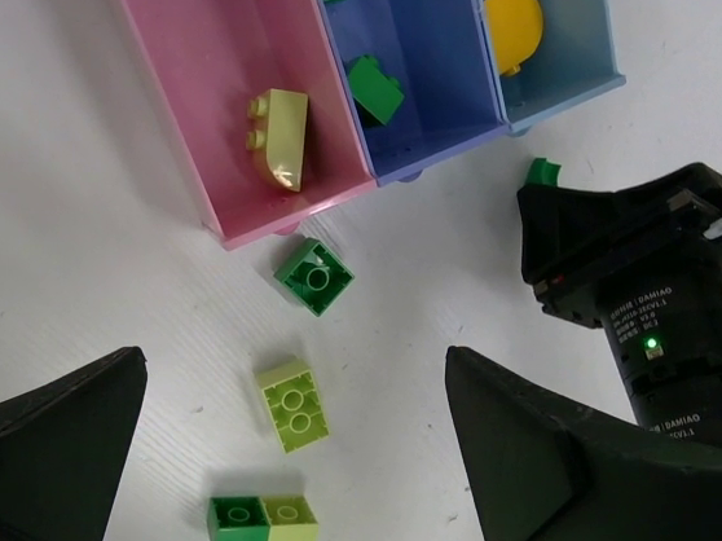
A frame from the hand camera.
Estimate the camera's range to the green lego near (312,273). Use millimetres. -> Around 292 millimetres.
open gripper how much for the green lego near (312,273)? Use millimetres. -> Around 35 millimetres across.
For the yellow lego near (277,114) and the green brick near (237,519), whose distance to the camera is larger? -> The green brick, by depth.
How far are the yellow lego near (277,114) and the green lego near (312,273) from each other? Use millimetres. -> Best guess: 90 millimetres.
